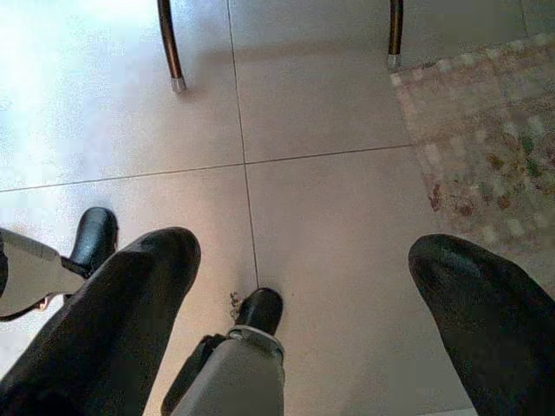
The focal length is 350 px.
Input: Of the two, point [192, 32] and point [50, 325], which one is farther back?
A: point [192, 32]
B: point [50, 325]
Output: A
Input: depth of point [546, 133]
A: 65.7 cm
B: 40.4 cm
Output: A
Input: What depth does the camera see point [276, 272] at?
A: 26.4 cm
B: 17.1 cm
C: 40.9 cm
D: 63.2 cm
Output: D
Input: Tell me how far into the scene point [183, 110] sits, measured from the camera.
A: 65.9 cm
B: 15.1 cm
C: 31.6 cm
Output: A
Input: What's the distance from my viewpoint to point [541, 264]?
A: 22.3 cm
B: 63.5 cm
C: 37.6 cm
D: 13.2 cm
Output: B
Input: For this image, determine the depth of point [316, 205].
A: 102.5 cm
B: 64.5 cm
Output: B
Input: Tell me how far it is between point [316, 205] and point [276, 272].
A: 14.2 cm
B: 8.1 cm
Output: A
